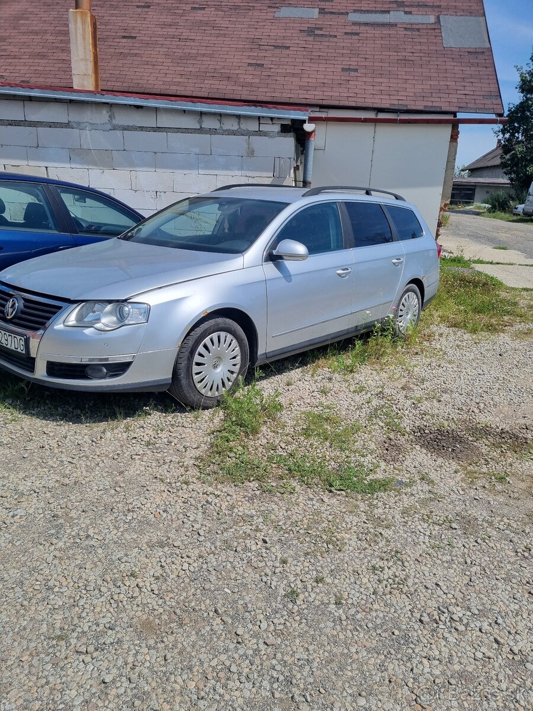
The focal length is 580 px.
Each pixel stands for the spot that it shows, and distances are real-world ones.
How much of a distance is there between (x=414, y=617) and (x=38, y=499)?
2.10m

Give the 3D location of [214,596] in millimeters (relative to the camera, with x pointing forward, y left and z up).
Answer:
(2662, 237, -1103)

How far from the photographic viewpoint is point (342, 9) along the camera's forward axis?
15320mm

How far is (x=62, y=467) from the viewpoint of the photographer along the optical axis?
11.8ft

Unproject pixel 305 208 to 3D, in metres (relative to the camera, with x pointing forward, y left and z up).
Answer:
(5.18, -0.35, 1.30)

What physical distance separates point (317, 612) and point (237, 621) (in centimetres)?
36

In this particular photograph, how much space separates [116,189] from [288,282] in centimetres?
589

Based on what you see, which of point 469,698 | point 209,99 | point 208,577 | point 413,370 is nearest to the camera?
point 469,698

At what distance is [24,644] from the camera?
2338 millimetres

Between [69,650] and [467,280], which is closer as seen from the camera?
[69,650]

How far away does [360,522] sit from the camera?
328cm

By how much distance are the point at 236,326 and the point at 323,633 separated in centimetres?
251

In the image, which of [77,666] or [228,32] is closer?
[77,666]

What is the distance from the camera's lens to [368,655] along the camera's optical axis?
94.2 inches

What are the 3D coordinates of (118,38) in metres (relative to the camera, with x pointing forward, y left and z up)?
(14.23, 3.61, 7.74)

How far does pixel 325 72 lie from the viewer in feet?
43.0

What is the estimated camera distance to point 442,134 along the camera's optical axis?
38.8 feet

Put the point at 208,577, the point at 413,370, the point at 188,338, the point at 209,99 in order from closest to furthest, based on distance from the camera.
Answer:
the point at 208,577
the point at 188,338
the point at 413,370
the point at 209,99

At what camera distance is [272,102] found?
40.6 ft

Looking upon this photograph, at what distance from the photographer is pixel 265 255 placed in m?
4.74

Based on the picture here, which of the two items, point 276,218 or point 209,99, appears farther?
point 209,99

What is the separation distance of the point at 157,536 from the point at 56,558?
0.50 metres

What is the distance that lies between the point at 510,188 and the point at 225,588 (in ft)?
161
